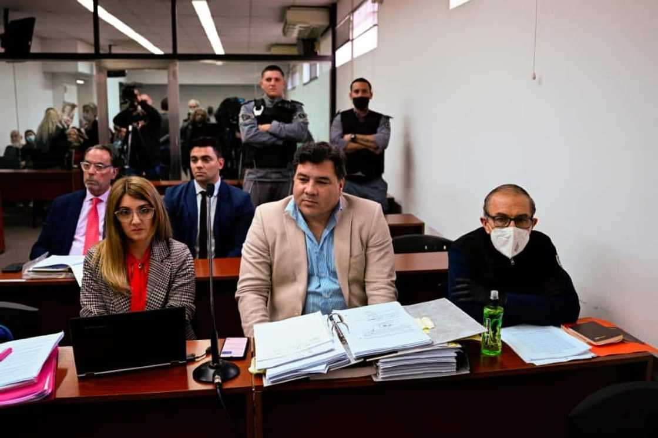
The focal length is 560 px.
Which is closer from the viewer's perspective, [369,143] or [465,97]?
[465,97]

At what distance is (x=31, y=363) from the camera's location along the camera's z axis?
1.53 m

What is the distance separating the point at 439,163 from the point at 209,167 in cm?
182

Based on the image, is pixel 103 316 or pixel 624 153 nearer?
pixel 103 316

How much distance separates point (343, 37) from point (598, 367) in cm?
644

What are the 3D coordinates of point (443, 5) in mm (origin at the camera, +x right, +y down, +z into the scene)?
(826, -1541, 4062)

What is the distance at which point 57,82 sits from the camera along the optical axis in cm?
757

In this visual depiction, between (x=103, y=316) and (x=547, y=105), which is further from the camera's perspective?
(x=547, y=105)

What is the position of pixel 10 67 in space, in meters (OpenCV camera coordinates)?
(-4.28, -2.03, 7.54)

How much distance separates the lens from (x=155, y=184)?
5781mm

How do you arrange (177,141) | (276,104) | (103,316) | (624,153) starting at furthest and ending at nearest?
(177,141), (276,104), (624,153), (103,316)

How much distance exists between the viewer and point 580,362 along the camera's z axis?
5.68ft

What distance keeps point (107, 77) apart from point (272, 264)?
623cm

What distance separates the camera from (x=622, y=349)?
6.01 ft

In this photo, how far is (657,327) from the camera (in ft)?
6.61

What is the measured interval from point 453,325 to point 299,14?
701 centimetres

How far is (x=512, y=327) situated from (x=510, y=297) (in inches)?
4.2

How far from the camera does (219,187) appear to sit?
327 cm

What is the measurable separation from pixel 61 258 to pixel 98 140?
17.4 feet

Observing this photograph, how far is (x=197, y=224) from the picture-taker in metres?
3.21

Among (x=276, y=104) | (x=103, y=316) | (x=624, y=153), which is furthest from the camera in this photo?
(x=276, y=104)

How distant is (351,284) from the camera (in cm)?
226

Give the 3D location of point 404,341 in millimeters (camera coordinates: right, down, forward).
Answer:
(210, 340, 1564)
